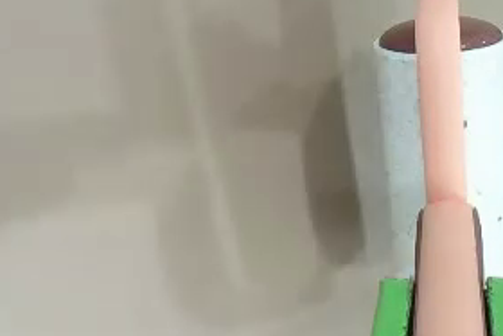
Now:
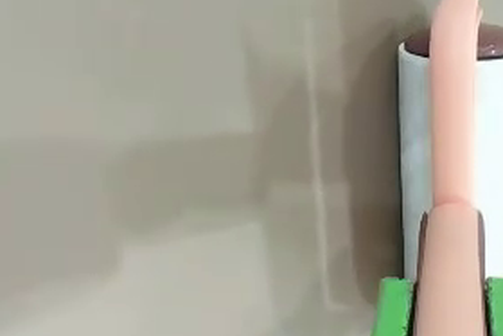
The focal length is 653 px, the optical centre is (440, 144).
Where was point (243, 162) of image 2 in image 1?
out of view
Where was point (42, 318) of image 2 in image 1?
out of view
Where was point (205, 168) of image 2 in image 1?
out of view
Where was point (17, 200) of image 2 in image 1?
out of view
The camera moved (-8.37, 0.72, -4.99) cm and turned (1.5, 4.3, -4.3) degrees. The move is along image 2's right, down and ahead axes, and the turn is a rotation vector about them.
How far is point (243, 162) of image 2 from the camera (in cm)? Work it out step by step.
Match in image 1: out of view, so can't triangulate
Depth ≈ 17.4 cm
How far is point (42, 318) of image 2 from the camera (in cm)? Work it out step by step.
Match in image 1: out of view, so can't triangulate
Depth ≈ 13.0 cm
